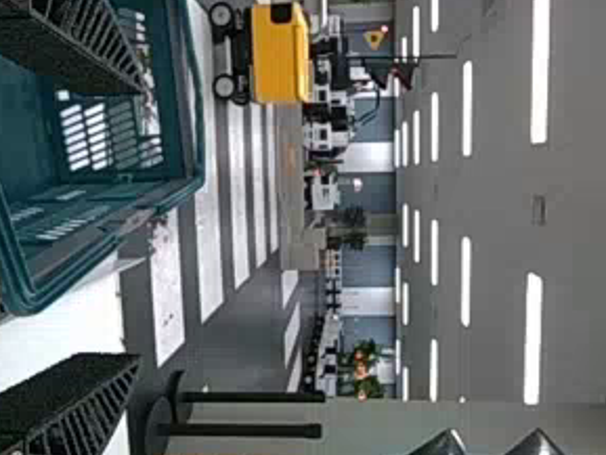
- Now determine: the crate at column 15, row 131 or the point at column 177, row 269, which is farther from the camera?
a: the crate at column 15, row 131
b: the point at column 177, row 269
- b
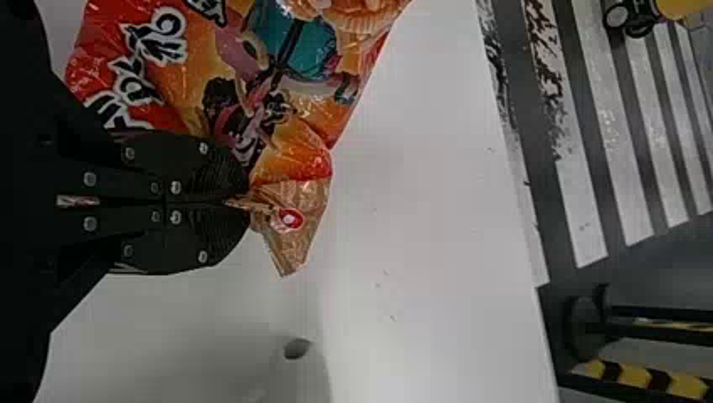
- Now determine: the point at column 153, row 331 or the point at column 513, row 148, which is farther from the camera?
a: the point at column 153, row 331
b: the point at column 513, row 148
- b
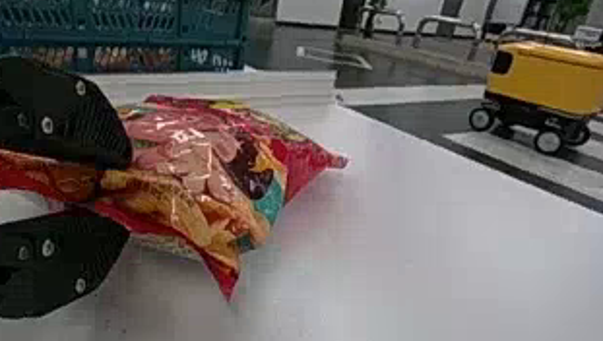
- Now determine: the point at column 516, row 126 or the bright bench at column 429, row 293, which is farther from the camera?
a: the point at column 516, row 126
b: the bright bench at column 429, row 293
- a
